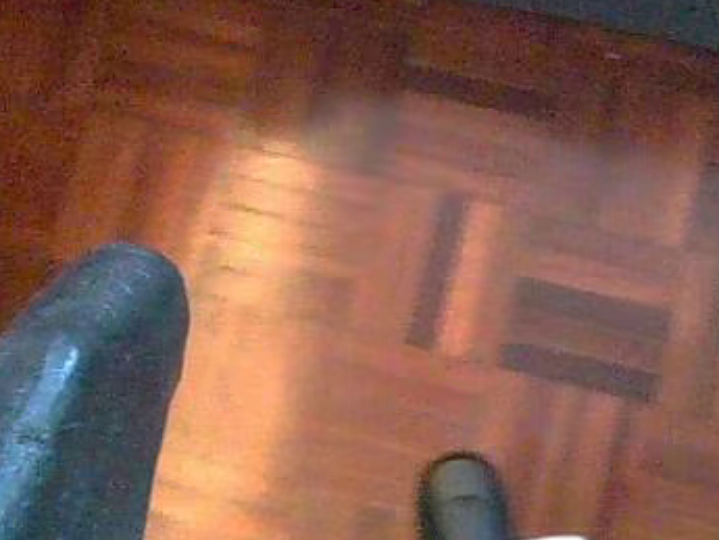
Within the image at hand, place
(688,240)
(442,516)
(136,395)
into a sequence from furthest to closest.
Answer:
1. (688,240)
2. (442,516)
3. (136,395)

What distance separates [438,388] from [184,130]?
311mm

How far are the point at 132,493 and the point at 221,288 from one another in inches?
25.07

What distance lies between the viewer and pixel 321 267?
0.706 metres

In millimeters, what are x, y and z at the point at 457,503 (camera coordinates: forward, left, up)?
(608, -72, -169)

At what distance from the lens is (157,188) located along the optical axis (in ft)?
2.399

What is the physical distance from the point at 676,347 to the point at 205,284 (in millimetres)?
396

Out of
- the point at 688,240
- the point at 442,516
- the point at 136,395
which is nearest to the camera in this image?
the point at 136,395

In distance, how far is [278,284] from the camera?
2.323 feet

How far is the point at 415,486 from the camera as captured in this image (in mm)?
676

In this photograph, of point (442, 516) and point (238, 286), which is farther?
point (238, 286)

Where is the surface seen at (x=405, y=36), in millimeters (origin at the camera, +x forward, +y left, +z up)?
(713, -40, 200)

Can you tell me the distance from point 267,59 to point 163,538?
0.410 metres

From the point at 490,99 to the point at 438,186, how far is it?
0.087m

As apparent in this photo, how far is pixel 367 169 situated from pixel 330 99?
0.230 ft

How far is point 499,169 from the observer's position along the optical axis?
0.700 metres

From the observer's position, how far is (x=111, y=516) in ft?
0.249

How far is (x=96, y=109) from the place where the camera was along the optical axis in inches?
29.30

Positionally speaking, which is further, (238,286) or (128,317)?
(238,286)

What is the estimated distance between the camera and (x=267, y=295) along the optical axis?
70.8 centimetres

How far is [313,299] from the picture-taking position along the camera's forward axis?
0.705 m

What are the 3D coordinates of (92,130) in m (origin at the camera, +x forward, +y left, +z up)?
(0.743, 0.233, 0.122)

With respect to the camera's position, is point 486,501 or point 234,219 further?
point 234,219
